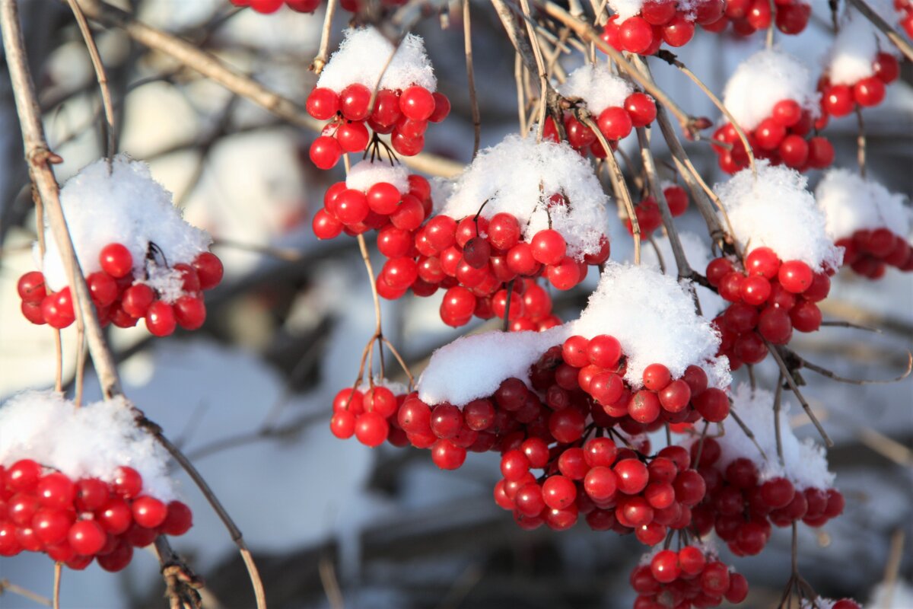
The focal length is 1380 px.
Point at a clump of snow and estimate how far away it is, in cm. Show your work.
Location: (119, 219)
Edges: (45, 228), (204, 232)
Size in the image = √((204 − 45)² + (232 − 228)²) = 159 px
Actual size ≈ 5.0 cm
Depth = focal length × actual size ÷ size in the image = 1380 × 5.0 ÷ 159 = 43.4 cm
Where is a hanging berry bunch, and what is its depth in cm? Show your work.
Location: (124, 255)
Edges: (46, 237), (221, 278)
Size in the image = √((221 − 46)² + (278 − 237)²) = 180 px
Actual size ≈ 5.6 cm
Depth = focal length × actual size ÷ size in the image = 1380 × 5.6 ÷ 180 = 42.9 cm
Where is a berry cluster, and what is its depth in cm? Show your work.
Location: (128, 292)
Edges: (23, 300), (220, 279)
Size in the image = √((220 − 23)² + (300 − 279)²) = 198 px
Actual size ≈ 6.1 cm
Depth = focal length × actual size ÷ size in the image = 1380 × 6.1 ÷ 198 = 42.5 cm
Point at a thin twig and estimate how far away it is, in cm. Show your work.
Location: (798, 393)
Edges: (765, 339), (830, 445)
Size in the image = √((830 − 765)² + (445 − 339)²) = 124 px
Actual size ≈ 4.2 cm
Depth = focal length × actual size ÷ size in the image = 1380 × 4.2 ÷ 124 = 46.7 cm
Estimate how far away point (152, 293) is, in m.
0.426
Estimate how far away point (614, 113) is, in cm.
44.2
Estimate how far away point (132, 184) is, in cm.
44.3
